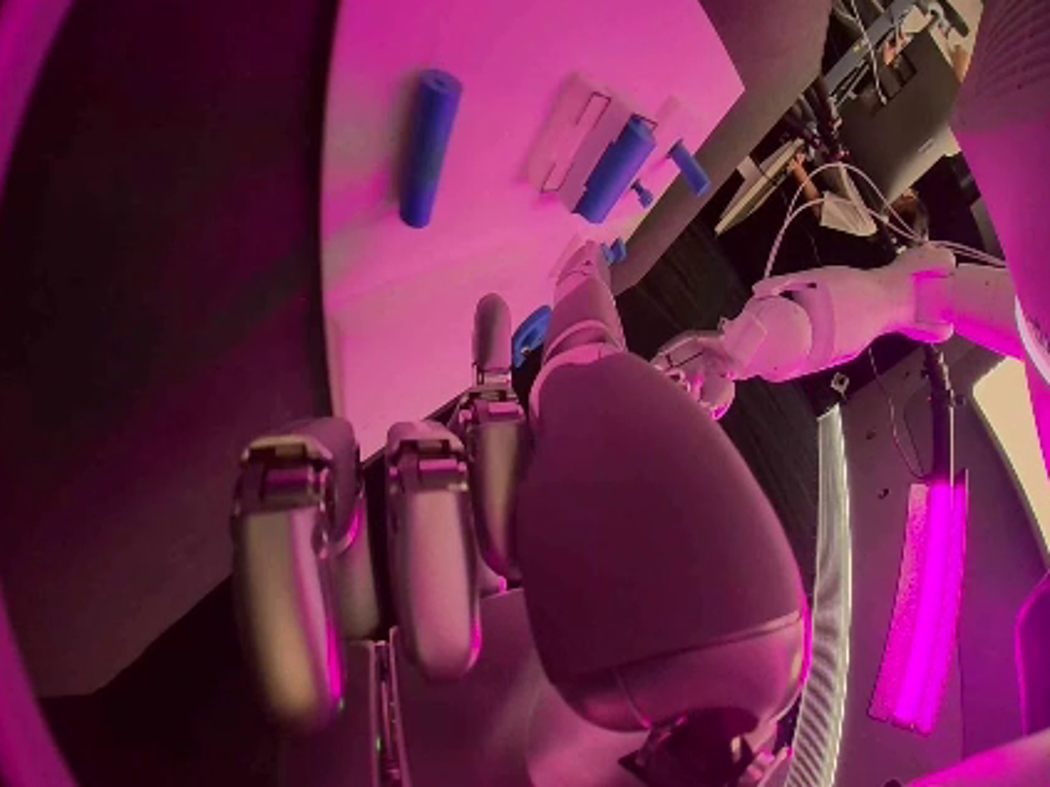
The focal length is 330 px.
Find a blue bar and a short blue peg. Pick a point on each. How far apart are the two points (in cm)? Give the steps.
Blue bar: pixel (616, 167), depth: about 17.7 cm
Short blue peg: pixel (428, 142), depth: about 9.3 cm
Gap across the image: about 8.6 cm
Depth gap = 17.7 - 9.3 = 8.4 cm
Distance = sqrt(gap across the image^2 + depth gap^2) = sqrt(8.6^2 + 8.4^2) = 12.0 cm
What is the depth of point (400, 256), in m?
0.147
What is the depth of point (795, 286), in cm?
36.5
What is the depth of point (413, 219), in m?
0.116
